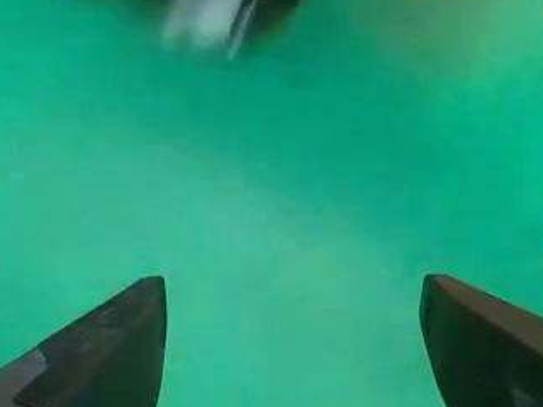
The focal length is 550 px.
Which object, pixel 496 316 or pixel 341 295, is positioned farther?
pixel 341 295

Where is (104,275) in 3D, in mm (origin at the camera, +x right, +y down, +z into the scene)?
(-116, 50, 378)

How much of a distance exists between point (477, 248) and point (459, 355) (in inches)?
8.41

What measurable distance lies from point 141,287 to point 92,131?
336 mm

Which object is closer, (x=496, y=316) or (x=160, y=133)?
(x=496, y=316)

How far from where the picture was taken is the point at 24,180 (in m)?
0.43

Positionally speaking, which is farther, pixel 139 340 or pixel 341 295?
pixel 341 295

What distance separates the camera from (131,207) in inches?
14.99

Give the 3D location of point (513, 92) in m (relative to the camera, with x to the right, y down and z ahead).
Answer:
(0.130, -0.060, 0.302)

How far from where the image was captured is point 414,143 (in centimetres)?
31.6

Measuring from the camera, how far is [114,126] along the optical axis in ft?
1.32

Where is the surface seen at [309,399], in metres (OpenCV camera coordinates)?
(0.021, 0.109, 0.308)

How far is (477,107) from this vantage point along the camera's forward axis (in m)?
0.31

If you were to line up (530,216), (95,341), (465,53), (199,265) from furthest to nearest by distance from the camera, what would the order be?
1. (199,265)
2. (465,53)
3. (530,216)
4. (95,341)

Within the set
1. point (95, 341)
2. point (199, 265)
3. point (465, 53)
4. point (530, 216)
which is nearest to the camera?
point (95, 341)

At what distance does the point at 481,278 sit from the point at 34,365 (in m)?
0.26

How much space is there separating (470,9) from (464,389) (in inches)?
11.08

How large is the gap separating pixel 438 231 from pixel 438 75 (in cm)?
9.0

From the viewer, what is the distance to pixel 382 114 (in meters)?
0.33

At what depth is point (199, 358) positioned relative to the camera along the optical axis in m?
0.34

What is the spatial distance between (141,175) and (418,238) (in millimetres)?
192

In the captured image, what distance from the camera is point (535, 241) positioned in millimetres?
282

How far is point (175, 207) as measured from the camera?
367mm
